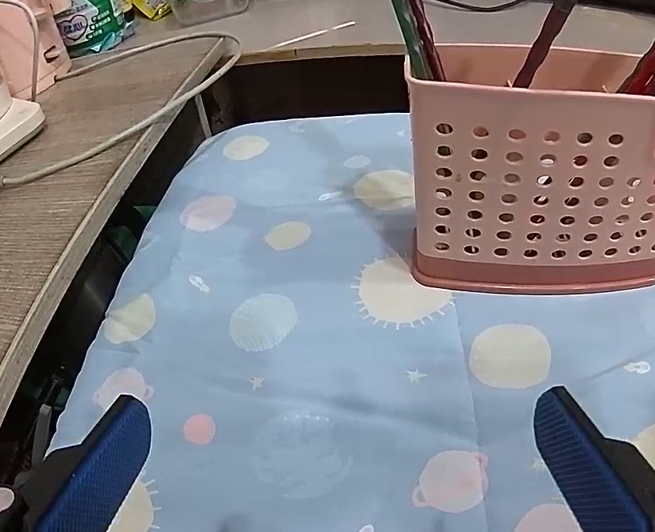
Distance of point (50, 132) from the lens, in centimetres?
43.7 centimetres.
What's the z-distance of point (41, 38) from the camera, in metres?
0.503 metres.
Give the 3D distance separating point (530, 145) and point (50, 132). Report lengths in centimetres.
45.4 centimetres.
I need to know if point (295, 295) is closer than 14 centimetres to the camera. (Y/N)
N.
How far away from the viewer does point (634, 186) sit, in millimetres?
238 millimetres.
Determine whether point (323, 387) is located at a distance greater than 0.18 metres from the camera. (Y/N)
Y.
